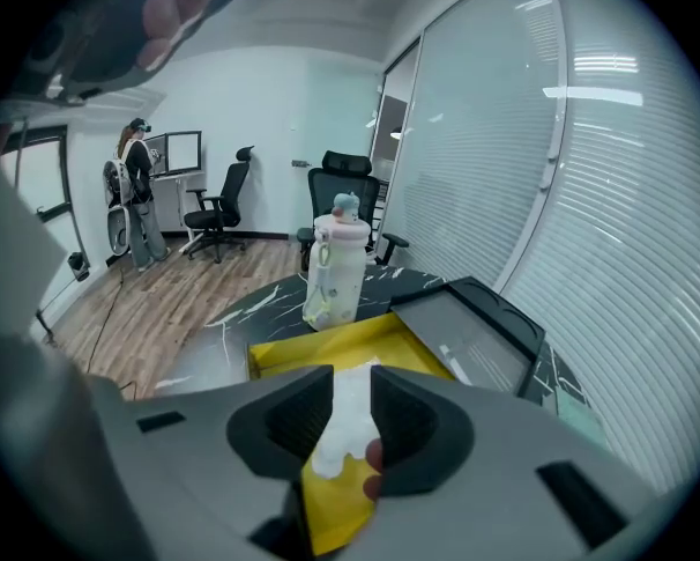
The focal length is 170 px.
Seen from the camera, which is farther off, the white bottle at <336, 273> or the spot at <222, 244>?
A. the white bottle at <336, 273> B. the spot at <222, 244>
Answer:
B
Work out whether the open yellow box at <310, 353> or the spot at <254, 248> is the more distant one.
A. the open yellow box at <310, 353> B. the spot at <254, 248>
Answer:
B
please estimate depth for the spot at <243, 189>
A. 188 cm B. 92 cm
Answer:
A
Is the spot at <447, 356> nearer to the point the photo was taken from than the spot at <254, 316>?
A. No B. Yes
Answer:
B
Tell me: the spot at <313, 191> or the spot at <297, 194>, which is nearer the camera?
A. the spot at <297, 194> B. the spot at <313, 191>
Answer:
B
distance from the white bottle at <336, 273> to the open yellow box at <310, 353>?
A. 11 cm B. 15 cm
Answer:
A
